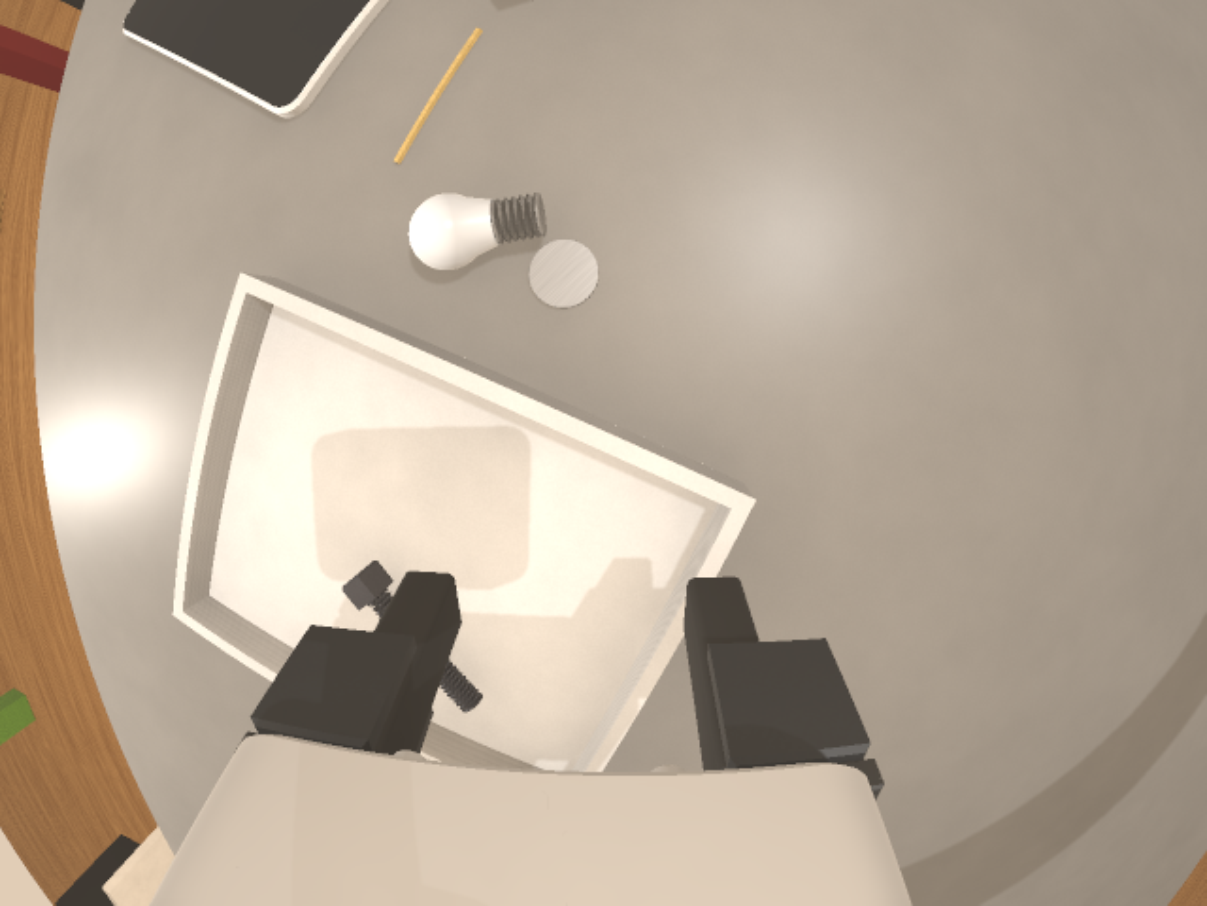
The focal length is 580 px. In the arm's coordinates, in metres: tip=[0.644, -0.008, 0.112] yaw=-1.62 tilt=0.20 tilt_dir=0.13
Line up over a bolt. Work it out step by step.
Bolt: at (378, 595)
Where the gripper would land: (591, 525)
Error right in the image: about -0.069 m
Error up in the image: about -0.022 m
Image right, in the arm's axes = (cos(yaw), sin(yaw)) = (cos(-1.62), sin(-1.62)) = (-0.049, -0.999)
Image up, in the arm's axes = (-sin(yaw), cos(yaw)) = (0.999, -0.049)
Move = error right * image right + error up * image up = -0.069 * (-0.049, -0.999) + (-0.022) * (0.999, -0.049) = (-0.019, 0.070) m
Goal = tip + move = (0.644, -0.008) + (-0.019, 0.070) = (0.625, 0.062) m
Distance to move = sqrt((-0.019)^2 + 0.070^2) = 0.073 m
Lined up to begin with (within 0.02 m)? 0.073 >= 0.02, so no
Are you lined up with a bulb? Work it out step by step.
Bulb: at (472, 227)
Where the gripper would land: (591, 525)
Error right in the image: about -0.031 m
Error up in the image: about 0.091 m
Image right, in the arm's axes = (cos(yaw), sin(yaw)) = (cos(-1.62), sin(-1.62)) = (-0.049, -0.999)
Image up, in the arm's axes = (-sin(yaw), cos(yaw)) = (0.999, -0.049)
Move = error right * image right + error up * image up = -0.031 * (-0.049, -0.999) + 0.091 * (0.999, -0.049) = (0.092, 0.027) m
Goal = tip + move = (0.644, -0.008) + (0.092, 0.027) = (0.736, 0.019) m
Distance to move = sqrt(0.092^2 + 0.027^2) = 0.096 m
Lined up (within 0.02 m)? 0.096 >= 0.02, so no
